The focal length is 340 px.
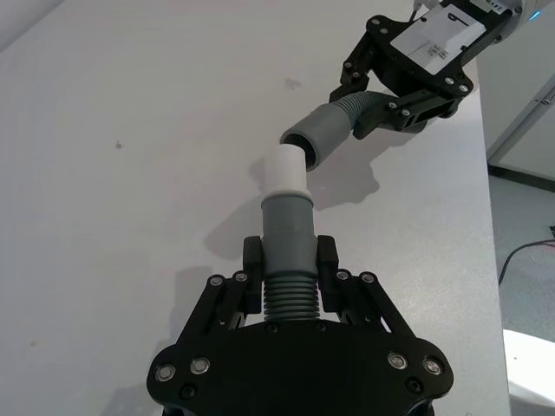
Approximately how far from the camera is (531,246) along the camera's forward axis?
1.332 metres

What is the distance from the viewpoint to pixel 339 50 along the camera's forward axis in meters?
0.471

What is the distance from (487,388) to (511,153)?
4.623 feet

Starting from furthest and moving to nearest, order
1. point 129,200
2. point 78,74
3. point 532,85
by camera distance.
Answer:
point 532,85
point 78,74
point 129,200

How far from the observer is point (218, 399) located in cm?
9.3

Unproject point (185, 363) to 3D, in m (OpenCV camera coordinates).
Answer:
(-0.028, 0.047, 0.103)

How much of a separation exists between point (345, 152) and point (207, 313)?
0.247m

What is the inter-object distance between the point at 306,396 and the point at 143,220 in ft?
0.606

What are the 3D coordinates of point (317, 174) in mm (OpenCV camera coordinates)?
(37, -32, 312)

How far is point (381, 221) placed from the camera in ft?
0.960

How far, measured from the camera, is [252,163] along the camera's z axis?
0.303m

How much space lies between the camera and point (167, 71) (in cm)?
36.2

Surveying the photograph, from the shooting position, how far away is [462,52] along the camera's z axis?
0.724 ft

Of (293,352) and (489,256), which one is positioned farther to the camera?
(489,256)

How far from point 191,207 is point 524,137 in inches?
56.65

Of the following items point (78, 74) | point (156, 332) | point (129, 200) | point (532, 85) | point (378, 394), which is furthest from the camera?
point (532, 85)

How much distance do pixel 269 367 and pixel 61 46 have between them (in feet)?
1.283

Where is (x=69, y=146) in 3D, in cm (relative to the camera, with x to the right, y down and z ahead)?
(-16.4, -5.0, 26.8)

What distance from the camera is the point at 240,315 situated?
5.57 inches

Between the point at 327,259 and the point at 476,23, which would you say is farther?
the point at 476,23

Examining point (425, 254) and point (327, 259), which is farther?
point (425, 254)

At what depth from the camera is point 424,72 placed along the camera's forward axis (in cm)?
21.6

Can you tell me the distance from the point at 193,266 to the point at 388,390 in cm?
16.0
